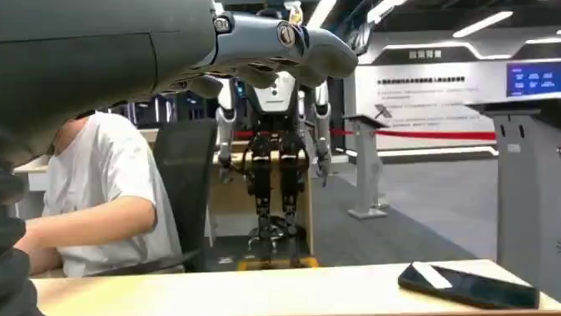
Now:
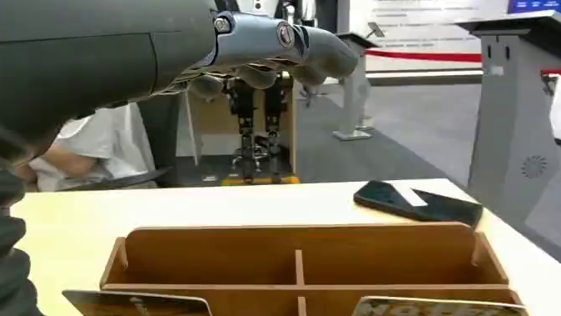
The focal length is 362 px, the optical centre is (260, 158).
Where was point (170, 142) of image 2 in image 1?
[200, 223]
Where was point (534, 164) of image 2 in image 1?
out of view
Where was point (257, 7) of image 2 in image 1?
[273, 94]
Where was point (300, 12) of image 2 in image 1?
[313, 98]
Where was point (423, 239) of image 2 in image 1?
out of view
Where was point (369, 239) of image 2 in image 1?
out of view
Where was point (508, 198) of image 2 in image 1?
[546, 278]
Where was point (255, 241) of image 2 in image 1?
out of view
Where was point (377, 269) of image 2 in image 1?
out of view
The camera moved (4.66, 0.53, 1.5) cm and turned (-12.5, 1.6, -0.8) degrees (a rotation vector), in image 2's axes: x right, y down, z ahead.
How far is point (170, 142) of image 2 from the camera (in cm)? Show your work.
In image 1: (200, 223)
Lens distortion: small
Corrected for the turn = (200, 223) rotated by (12.5, -1.6, 0.8) degrees = (190, 143)
Parallax in x = 190 - 170 = 20 px
Pixels from centre = 190 - 260 = -70 px
Depth = (focal length * move right - pixels from centre * move ahead) / parallax = (362 * 4.66 - (-70) * 1.5) / 20 = (1686.92 - (-105)) / 20 = 1791.92 / 20 = 89.6 cm
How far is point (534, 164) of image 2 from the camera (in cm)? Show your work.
In image 1: out of view, so can't triangulate
Depth by eye ~ 135.3 cm
